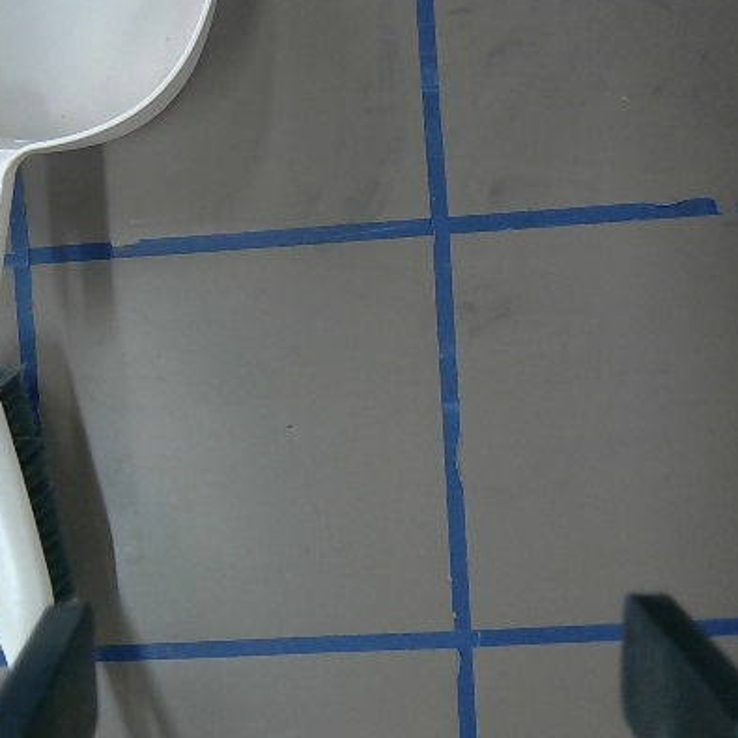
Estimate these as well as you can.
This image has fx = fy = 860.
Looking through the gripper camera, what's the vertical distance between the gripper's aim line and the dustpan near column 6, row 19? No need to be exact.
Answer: Up: 19 centimeters
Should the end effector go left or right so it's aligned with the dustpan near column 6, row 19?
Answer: Left
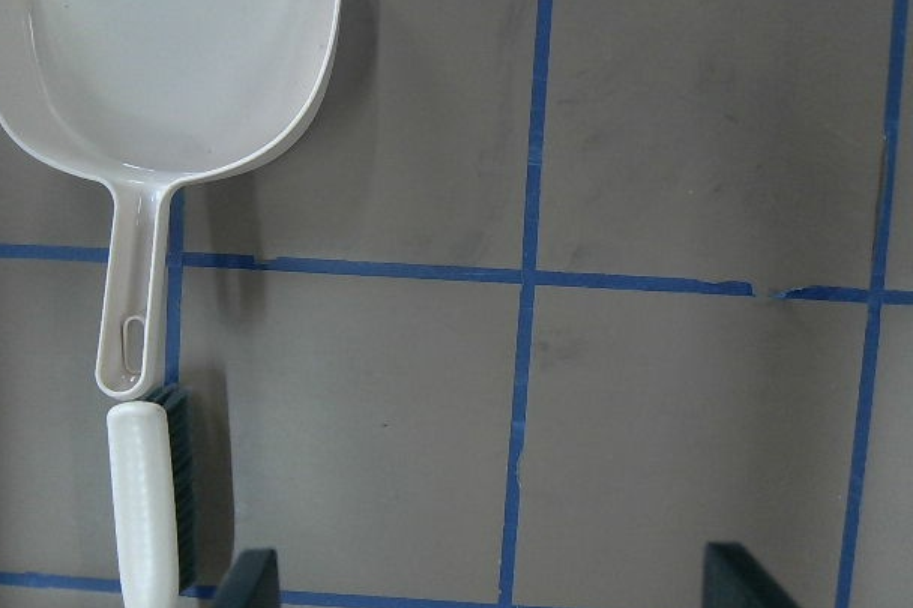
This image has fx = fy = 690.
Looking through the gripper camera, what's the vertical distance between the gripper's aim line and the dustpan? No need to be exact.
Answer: Up: 19 centimeters
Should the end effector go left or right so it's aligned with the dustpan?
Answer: Left
